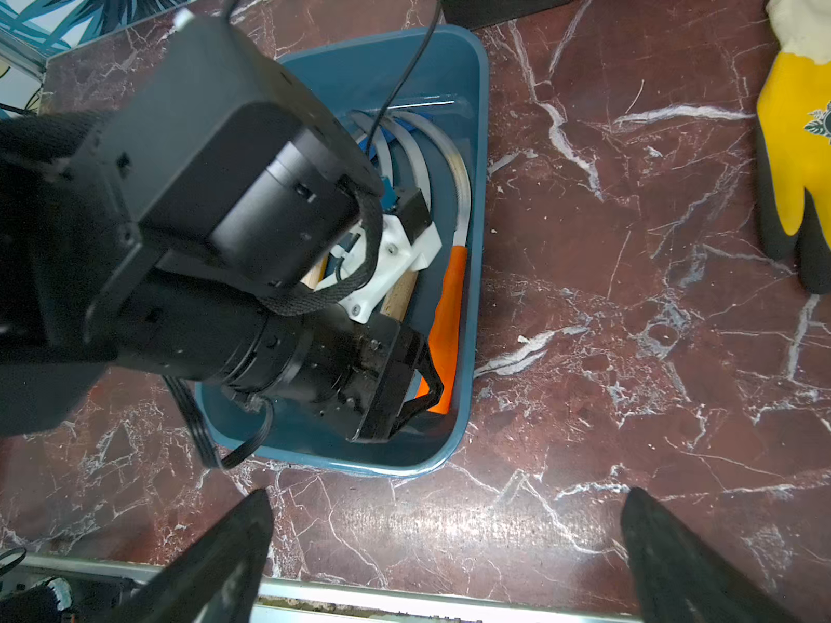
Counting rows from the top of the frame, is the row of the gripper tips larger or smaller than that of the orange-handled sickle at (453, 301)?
larger
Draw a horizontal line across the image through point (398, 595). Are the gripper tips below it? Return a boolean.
false
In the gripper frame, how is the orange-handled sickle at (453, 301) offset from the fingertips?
7 millimeters right, 52 millimeters down, 228 millimeters forward
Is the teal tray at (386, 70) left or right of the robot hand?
left
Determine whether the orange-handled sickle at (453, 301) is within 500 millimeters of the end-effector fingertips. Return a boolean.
true
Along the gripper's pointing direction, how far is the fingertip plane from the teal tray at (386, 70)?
353 millimeters
